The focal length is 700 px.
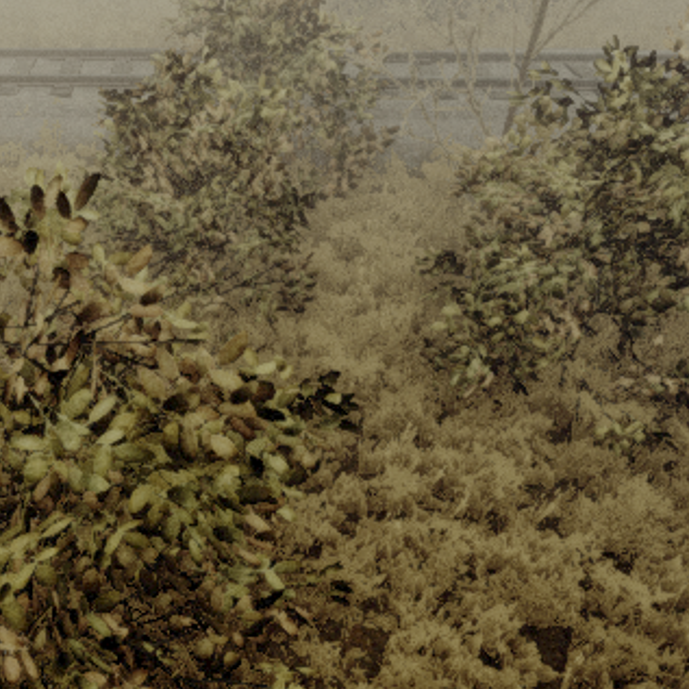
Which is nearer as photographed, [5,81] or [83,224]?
[83,224]

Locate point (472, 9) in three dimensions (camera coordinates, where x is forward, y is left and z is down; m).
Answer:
(20.36, -3.00, -8.47)

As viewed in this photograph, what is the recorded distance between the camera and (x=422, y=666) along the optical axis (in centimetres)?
536

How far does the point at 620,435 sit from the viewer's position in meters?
8.02

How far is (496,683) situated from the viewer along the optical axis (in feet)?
17.7

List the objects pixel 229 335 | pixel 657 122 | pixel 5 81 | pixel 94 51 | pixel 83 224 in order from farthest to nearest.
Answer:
pixel 94 51, pixel 5 81, pixel 229 335, pixel 657 122, pixel 83 224

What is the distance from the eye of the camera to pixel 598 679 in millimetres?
5710

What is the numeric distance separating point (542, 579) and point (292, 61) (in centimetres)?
739

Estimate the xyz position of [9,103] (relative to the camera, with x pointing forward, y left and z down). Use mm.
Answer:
(12412, 6140, -4377)

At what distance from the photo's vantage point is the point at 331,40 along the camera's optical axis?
33.5 ft

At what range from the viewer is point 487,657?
5.82 m

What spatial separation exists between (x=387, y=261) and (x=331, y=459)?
3339 mm

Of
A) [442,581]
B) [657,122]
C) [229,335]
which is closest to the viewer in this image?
[442,581]

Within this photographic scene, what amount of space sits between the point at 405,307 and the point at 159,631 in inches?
198

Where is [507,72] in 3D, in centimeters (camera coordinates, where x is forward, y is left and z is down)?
(1571, -302, -529)

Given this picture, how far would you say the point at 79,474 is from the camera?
2524 millimetres

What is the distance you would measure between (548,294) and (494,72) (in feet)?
31.8

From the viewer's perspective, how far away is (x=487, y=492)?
697cm

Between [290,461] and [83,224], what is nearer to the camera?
[83,224]

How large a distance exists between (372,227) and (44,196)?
8.22m

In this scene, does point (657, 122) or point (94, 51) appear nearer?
point (657, 122)

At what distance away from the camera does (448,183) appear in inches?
466

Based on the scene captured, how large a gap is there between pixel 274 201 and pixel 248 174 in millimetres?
567
